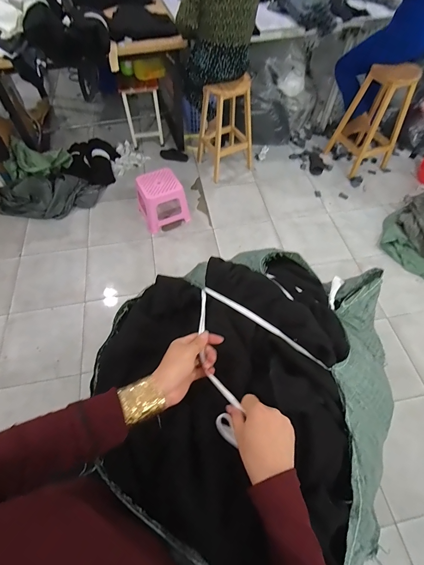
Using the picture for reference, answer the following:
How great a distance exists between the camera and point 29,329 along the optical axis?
1.506 meters

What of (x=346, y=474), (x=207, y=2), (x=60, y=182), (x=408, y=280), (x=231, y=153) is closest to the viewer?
(x=346, y=474)

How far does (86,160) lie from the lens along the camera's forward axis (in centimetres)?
206.6

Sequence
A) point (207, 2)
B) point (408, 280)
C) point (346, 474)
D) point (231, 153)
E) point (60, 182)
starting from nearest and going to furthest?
point (346, 474)
point (207, 2)
point (408, 280)
point (60, 182)
point (231, 153)

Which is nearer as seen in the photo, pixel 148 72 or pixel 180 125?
pixel 148 72

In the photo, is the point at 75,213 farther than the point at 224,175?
No

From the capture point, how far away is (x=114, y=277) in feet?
5.644

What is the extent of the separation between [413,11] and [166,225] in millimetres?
1827

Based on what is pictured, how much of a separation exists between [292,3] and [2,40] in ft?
5.603

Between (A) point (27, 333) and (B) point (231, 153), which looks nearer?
(A) point (27, 333)

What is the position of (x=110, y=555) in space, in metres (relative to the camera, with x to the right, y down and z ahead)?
(-0.111, 0.300, 0.320)

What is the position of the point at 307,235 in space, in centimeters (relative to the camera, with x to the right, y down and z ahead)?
(62.0, -30.5, 189.6)

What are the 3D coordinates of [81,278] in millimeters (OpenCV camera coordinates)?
(-769, -26, 1718)

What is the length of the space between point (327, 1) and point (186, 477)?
2372mm

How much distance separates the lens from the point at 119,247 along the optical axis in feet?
5.940

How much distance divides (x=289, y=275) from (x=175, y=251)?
1.283 metres

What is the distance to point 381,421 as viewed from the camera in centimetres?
56.0

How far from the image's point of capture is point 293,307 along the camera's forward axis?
1.612ft

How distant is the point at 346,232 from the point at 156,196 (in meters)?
1.219

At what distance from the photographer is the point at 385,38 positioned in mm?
1766

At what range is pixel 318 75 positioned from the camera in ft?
7.661

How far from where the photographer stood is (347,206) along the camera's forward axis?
2.008 meters

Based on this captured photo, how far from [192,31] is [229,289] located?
5.242ft
